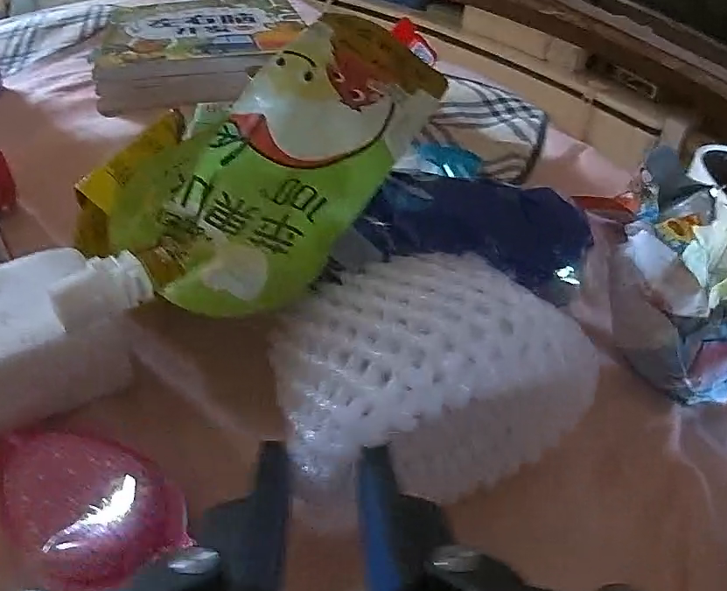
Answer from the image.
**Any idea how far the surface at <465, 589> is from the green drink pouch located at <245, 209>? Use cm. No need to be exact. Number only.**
12

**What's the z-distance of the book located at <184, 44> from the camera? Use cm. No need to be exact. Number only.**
33

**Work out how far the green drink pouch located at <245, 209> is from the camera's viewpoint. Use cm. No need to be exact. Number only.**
15

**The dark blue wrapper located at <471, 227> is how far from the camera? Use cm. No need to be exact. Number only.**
17

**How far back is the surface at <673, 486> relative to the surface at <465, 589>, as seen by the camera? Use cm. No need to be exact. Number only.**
8

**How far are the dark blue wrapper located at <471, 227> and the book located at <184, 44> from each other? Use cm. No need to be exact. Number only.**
27

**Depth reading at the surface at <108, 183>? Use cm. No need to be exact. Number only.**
17

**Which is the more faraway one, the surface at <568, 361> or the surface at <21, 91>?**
surface at <21, 91>

